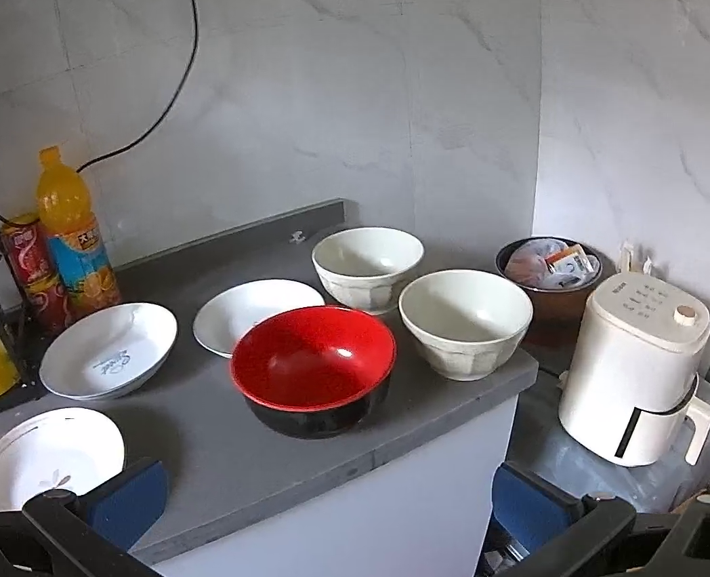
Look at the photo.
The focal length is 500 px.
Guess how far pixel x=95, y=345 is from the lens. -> ~66.7 cm
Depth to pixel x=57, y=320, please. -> ~70.0 cm
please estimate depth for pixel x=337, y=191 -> ~95.7 cm
